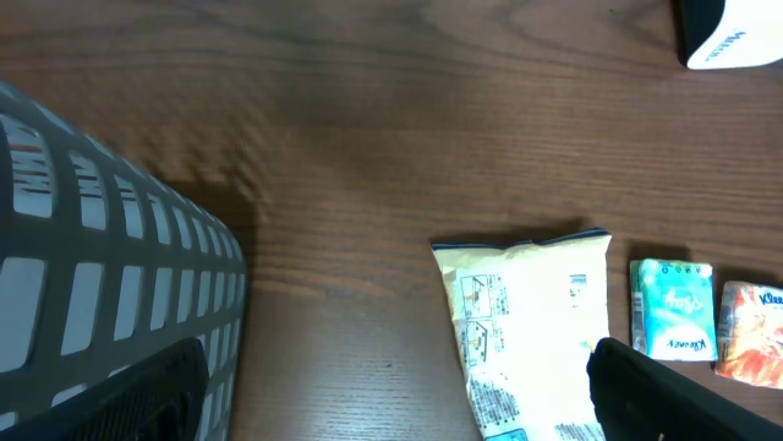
Question: Relative to the gripper in the camera image, which side does the small pack near (751,305) leave unoccupied, left or right?
Answer: Left

Question: Was the camera aimed too far left to have the teal packet near (673,319) centred?
Answer: Yes

